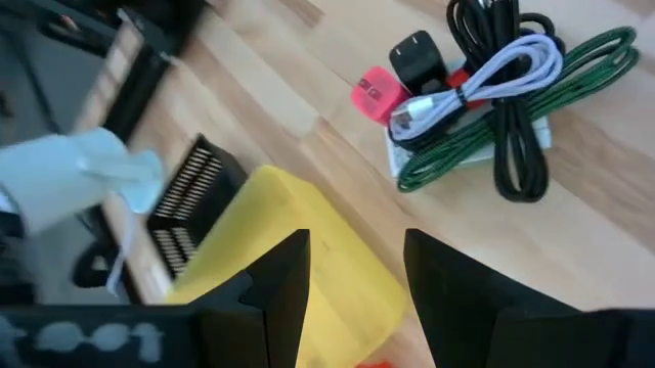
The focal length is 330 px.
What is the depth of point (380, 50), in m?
0.331
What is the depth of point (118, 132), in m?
0.557
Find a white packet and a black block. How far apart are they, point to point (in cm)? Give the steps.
White packet: at (540, 130), depth ≈ 22.4 cm
Black block: at (419, 59), depth ≈ 23.3 cm
Gap in the image plane ≈ 9.6 cm
Depth gap = 23.3 − 22.4 = 0.9 cm
Straight-line distance = √(gap in the image plane² + depth gap²) = √(9.6² + 0.9²) = 9.6 cm
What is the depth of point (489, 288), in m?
0.066
